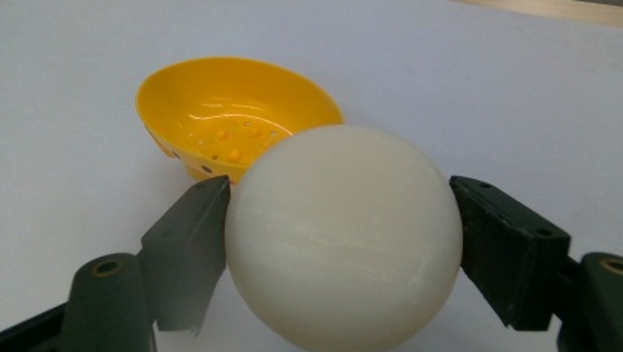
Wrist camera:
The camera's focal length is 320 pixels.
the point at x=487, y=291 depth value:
3.0 in.
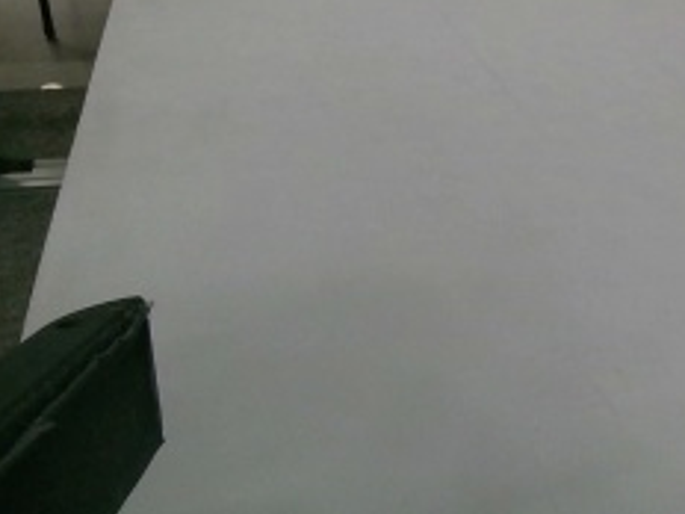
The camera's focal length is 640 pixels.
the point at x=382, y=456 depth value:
5.4 in.
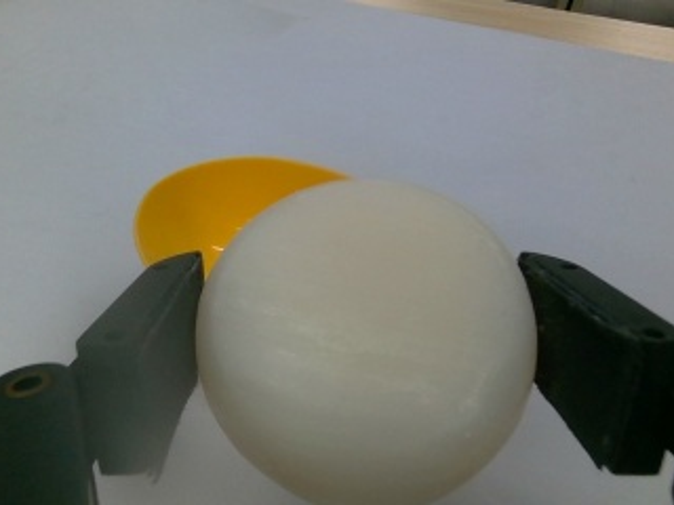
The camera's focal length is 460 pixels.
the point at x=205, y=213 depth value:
7.3 in.
